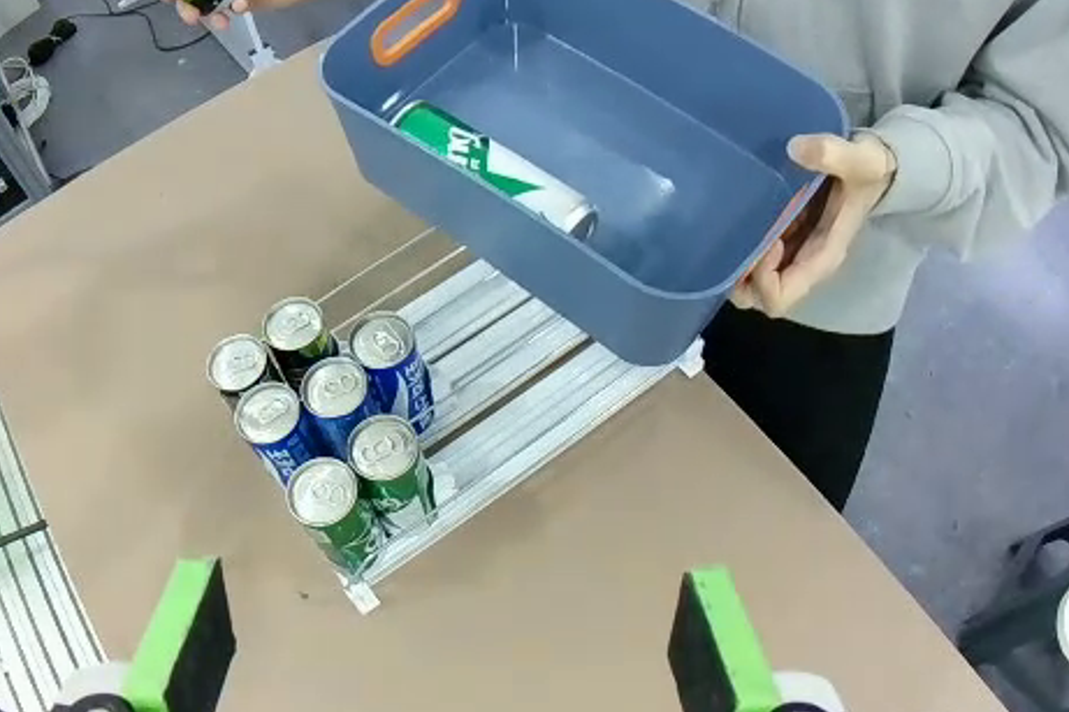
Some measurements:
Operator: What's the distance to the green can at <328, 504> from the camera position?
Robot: 22.8 in
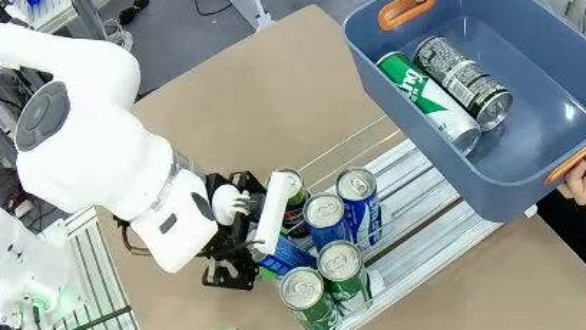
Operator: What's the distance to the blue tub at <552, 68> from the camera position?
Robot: 20.8 in
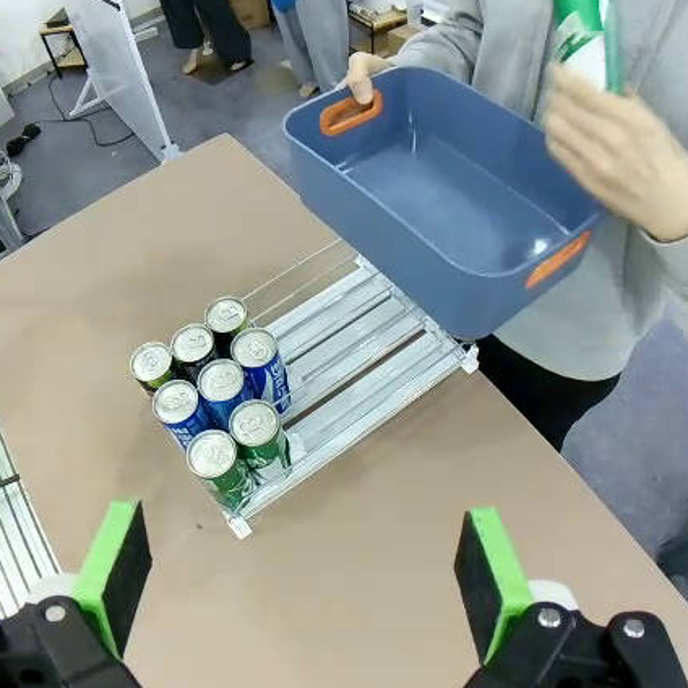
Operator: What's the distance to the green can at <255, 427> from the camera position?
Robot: 23.3 in
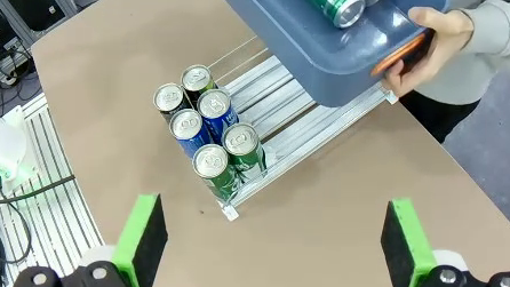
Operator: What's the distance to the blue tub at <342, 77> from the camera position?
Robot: 17.2 in
